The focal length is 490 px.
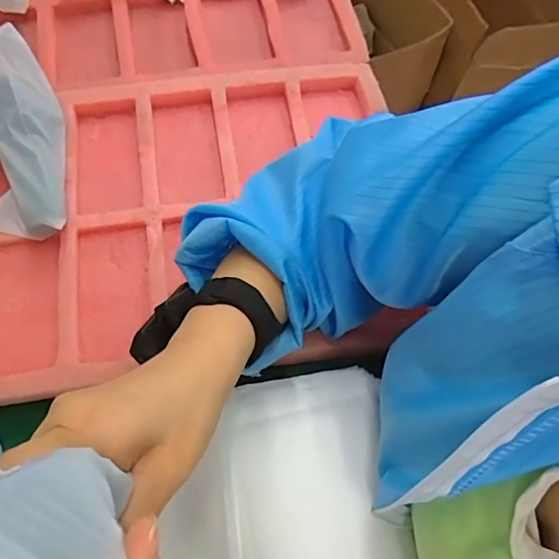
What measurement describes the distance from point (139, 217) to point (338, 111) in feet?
0.855

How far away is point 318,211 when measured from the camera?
36.0 centimetres

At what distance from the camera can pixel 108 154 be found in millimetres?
527

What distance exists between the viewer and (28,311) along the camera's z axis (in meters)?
0.440

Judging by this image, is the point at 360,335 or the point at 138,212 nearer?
the point at 360,335

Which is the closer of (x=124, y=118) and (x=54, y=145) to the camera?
(x=54, y=145)

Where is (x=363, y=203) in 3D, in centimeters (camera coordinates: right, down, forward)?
(4.5, -4.0, 28.3)

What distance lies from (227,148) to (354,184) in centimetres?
27.1

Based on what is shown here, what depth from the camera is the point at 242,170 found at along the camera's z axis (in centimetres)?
52.4

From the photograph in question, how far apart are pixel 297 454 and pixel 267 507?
0.155ft

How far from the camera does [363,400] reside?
0.384m

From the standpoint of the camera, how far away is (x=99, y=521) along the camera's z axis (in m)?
0.159

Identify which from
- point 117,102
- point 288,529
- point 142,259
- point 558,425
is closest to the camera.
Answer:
point 558,425

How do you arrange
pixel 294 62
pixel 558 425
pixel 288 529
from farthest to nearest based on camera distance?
pixel 294 62, pixel 288 529, pixel 558 425

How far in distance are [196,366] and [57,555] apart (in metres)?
0.131

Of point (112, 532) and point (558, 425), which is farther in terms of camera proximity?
point (558, 425)

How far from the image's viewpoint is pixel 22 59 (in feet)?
1.583

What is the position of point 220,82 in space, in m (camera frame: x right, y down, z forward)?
(-0.066, -0.207, 0.561)

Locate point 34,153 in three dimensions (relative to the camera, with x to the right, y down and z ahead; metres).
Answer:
(-0.230, -0.115, 0.464)

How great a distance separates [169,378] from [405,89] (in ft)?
3.514

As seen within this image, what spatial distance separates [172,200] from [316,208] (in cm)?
19.2

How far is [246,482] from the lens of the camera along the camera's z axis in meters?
0.365

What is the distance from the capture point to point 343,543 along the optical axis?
0.338m
